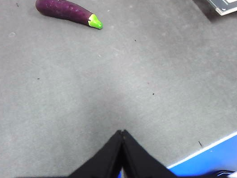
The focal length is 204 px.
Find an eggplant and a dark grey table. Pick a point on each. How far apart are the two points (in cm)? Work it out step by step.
Eggplant: at (68, 10), depth ≈ 44.8 cm
Dark grey table: at (65, 86), depth ≈ 39.8 cm
Gap across the image ≈ 16.8 cm
Depth gap = 44.8 - 39.8 = 5.0 cm
Straight-line distance = sqrt(gap across the image^2 + depth gap^2) = sqrt(16.8^2 + 5.0^2) = 17.5 cm
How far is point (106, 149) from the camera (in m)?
0.101
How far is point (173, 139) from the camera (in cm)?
33.6
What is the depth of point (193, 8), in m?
0.464
